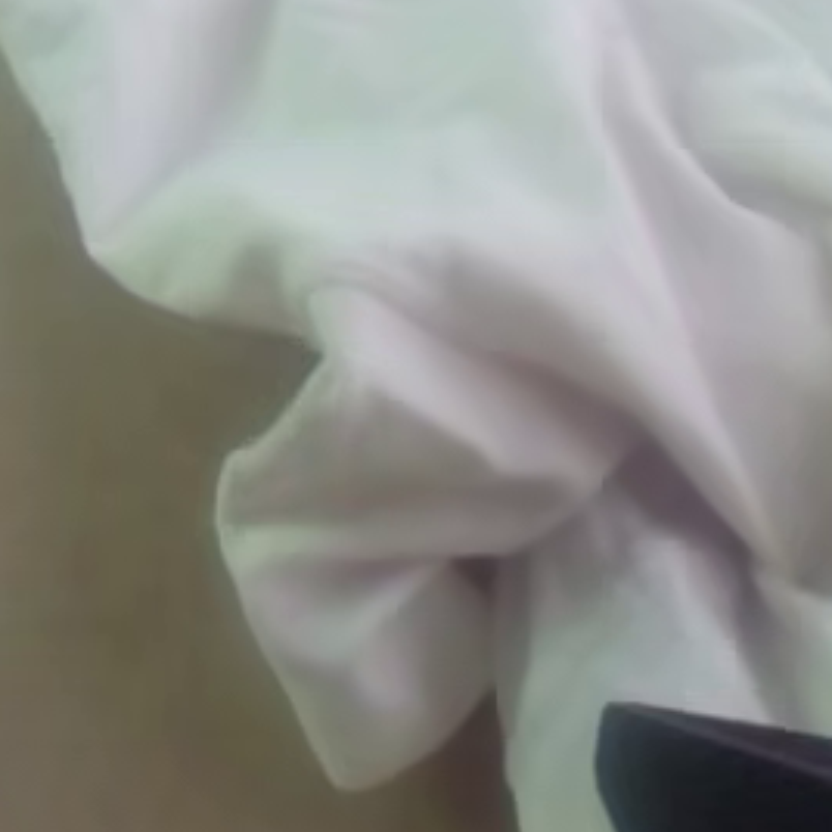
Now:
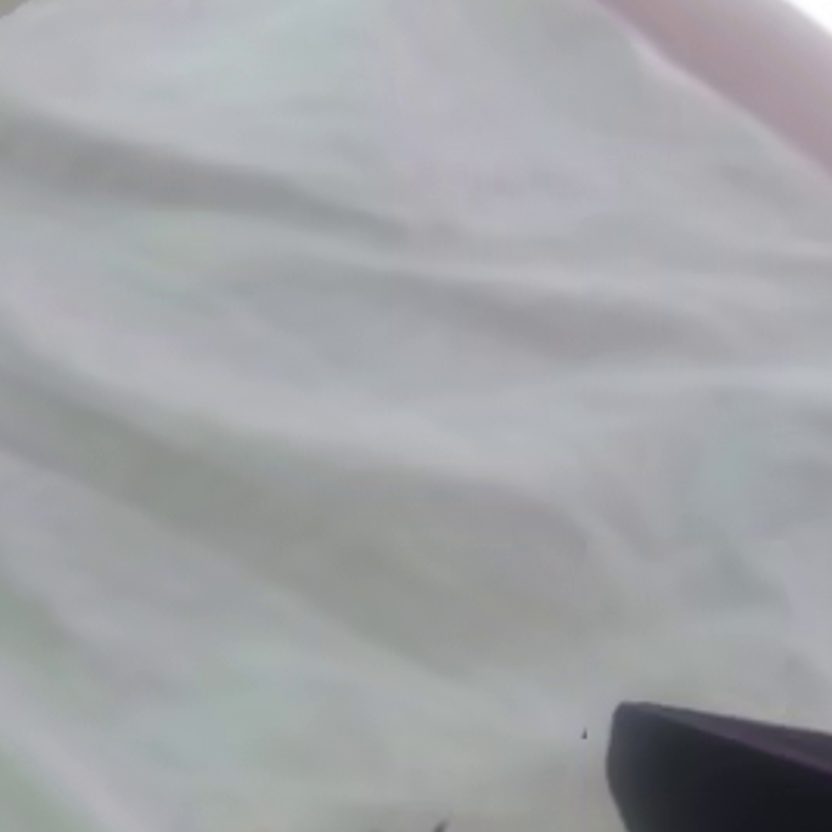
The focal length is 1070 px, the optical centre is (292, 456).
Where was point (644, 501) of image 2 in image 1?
out of view
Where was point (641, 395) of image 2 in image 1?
out of view
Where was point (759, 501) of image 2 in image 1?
out of view
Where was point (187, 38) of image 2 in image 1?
out of view
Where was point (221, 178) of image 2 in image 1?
out of view
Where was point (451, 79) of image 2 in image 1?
out of view
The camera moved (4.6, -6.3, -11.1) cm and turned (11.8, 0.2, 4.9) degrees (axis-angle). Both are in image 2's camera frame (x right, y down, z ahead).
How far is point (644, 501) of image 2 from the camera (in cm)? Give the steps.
In image 1: out of view, so can't triangulate
Depth by eye ≈ 35.3 cm
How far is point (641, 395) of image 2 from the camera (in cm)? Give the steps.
In image 1: out of view, so can't triangulate
Depth by eye ≈ 37.4 cm
